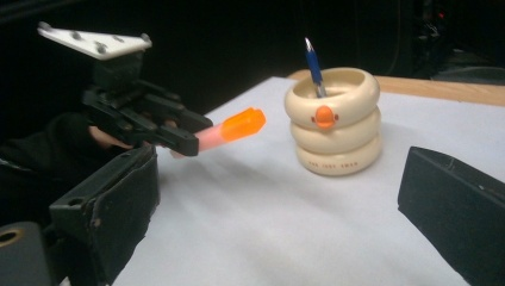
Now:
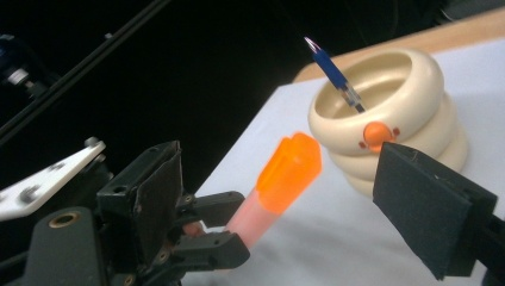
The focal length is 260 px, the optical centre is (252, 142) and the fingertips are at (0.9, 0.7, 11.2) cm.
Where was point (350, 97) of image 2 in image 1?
[320, 91]
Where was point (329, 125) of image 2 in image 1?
[297, 100]
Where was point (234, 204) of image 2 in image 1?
[204, 125]
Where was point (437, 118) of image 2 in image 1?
[366, 121]
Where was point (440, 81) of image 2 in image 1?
[376, 98]
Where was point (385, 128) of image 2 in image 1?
[330, 112]
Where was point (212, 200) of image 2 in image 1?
[194, 116]
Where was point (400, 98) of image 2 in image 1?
[347, 98]
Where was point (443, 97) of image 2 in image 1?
[375, 109]
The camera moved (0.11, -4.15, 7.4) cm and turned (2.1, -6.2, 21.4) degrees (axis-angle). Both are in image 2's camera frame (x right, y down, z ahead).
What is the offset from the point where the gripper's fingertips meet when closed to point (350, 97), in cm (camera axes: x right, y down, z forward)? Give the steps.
In image 1: (320, 91)
Lens distortion: small
Corrected for the turn = (320, 91) rotated by (-2.1, 6.2, -21.4) degrees = (327, 72)
Disparity in y = 72 − 97 = -25 px
Pixels from centre = 72 − 142 = -70 px
Depth = (focal length × move down − pixels from centre × move ahead) ÷ disparity = (260 × (-4.15) − (-70) × 7.4) ÷ (-25) = (-1079 − (-518)) ÷ (-25) = -561 ÷ (-25) = 22.4 cm
Right of the camera = (x − centre x) × depth ÷ focal length = (350 − 252) × 22.4 ÷ 260 = 8.4 cm
Down from the camera = (y − centre y) × depth ÷ focal length = (97 − 142) × 22.4 ÷ 260 = -3.9 cm
Offset = (right, down, depth) − fingertips = (8.4, -3.9, 22.4) − (0.9, 0.7, 11.2) = (7.5, -4.6, 11.2) cm
Would the fingertips close on that exact spot? no
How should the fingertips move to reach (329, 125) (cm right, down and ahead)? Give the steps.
In image 1: (297, 100)
Lens distortion: small
Corrected for the turn = (297, 100) rotated by (-2.1, 6.2, -21.4) degrees = (308, 90)
Disparity in y = 90 − 125 = -35 px
Pixels from centre = 90 − 142 = -52 px
Depth = (focal length × move down − pixels from centre × move ahead) ÷ disparity = (260 × (-4.15) − (-52) × 7.4) ÷ (-35) = (-1079 − (-384.8)) ÷ (-35) = -694.2 ÷ (-35) = 19.8 cm
Right of the camera = (x − centre x) × depth ÷ focal length = (329 − 252) × 19.8 ÷ 260 = 5.9 cm
Down from the camera = (y − centre y) × depth ÷ focal length = (125 − 142) × 19.8 ÷ 260 = -1.3 cm
Offset = (right, down, depth) − fingertips = (5.9, -1.3, 19.8) − (0.9, 0.7, 11.2) = (5.0, -2.0, 8.6) cm
Would the fingertips close on that exact spot? no
